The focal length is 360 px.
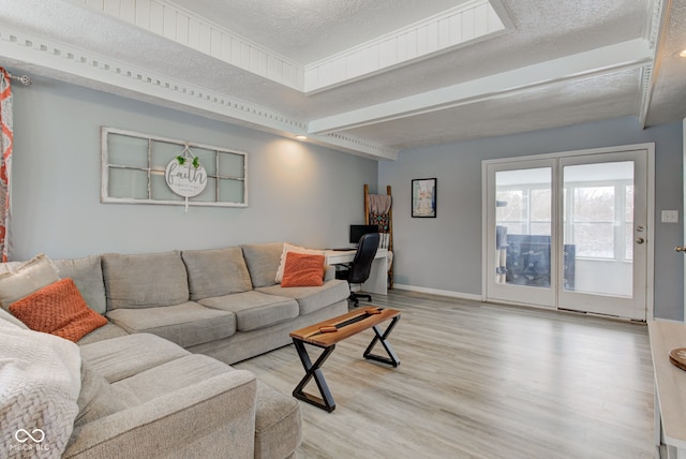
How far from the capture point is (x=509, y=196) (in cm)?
501

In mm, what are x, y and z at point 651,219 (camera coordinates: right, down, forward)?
(3438, -114, 4004)

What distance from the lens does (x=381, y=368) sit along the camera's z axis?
2838 millimetres

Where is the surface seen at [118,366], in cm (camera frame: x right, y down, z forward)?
(-111, 68, 178)

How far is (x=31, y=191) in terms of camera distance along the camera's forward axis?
2.71 meters

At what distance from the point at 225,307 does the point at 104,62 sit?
2.11 m

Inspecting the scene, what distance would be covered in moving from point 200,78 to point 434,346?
3181 mm

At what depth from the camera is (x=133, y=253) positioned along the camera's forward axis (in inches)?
128

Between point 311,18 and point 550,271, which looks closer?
point 311,18

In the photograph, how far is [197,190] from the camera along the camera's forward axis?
3.68m

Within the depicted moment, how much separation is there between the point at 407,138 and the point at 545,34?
2.90 metres

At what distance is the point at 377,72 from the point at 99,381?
8.91ft

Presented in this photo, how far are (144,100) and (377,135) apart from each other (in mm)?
2973

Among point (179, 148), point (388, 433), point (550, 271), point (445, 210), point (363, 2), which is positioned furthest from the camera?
point (445, 210)

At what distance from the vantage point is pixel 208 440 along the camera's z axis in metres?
1.07

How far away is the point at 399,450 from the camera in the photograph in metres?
1.83

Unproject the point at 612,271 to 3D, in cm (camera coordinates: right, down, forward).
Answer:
(320, 50, 426)

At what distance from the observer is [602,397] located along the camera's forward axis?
2.38 metres

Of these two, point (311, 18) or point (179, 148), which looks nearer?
point (311, 18)

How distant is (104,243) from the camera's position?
10.1 ft

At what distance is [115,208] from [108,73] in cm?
110

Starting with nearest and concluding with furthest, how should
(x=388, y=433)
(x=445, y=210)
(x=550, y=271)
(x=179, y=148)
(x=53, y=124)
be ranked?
(x=388, y=433)
(x=53, y=124)
(x=179, y=148)
(x=550, y=271)
(x=445, y=210)

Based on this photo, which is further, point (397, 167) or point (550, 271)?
point (397, 167)
